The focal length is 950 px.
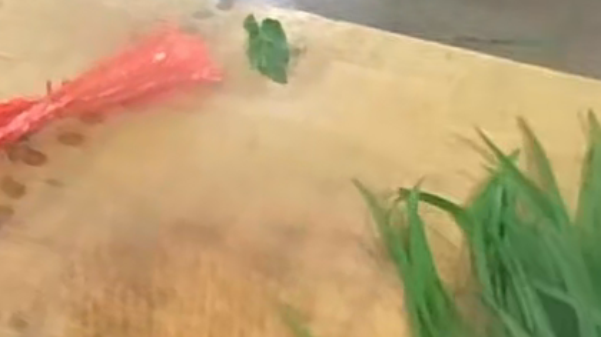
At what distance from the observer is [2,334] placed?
1.803 feet

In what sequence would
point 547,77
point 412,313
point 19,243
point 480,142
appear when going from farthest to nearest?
point 547,77, point 480,142, point 19,243, point 412,313

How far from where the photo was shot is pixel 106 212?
0.632 meters

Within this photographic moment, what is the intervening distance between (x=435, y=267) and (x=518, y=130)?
0.506 feet

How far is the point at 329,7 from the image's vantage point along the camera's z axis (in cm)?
208.7

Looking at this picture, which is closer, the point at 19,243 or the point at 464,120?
the point at 19,243

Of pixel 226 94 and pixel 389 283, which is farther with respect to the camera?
pixel 226 94

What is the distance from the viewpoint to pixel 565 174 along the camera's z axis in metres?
0.650

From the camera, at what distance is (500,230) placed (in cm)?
59.8

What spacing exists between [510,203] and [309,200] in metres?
0.128

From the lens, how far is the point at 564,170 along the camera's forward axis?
25.70 inches

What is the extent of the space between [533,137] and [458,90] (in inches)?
2.82

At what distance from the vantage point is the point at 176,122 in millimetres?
719

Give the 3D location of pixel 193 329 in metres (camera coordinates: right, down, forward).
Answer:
(-0.062, 0.094, 0.552)

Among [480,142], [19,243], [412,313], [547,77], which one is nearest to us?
[412,313]

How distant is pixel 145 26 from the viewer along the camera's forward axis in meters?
0.811

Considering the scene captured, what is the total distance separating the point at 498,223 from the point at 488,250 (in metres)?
0.030

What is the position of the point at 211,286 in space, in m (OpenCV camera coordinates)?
(-0.055, 0.072, 0.580)

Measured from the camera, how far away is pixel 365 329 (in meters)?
0.550

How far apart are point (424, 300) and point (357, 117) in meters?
0.186

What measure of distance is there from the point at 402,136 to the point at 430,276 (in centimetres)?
14.1

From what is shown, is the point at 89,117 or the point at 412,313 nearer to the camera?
the point at 412,313

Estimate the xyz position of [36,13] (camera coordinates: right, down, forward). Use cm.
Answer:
(-23.4, -13.8, 83.5)
